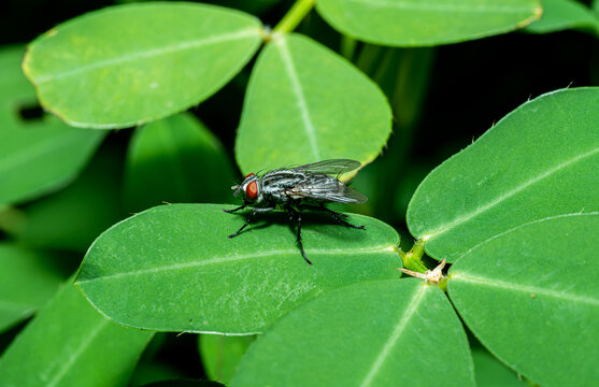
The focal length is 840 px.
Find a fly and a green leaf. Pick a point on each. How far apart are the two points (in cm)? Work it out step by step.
Fly: pixel (299, 192), depth ~ 7.0 cm
Green leaf: pixel (225, 269), depth ~ 5.5 cm
Offset in the image plane ~ 0.7 cm
Depth offset = 7.0 - 5.5 = 1.5 cm
Straight-line distance = sqrt(offset in the image plane**2 + depth offset**2) = sqrt(0.7**2 + 1.5**2) = 1.7 cm
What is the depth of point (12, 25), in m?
0.09
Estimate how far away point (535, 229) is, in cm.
5.3
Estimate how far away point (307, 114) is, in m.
0.07
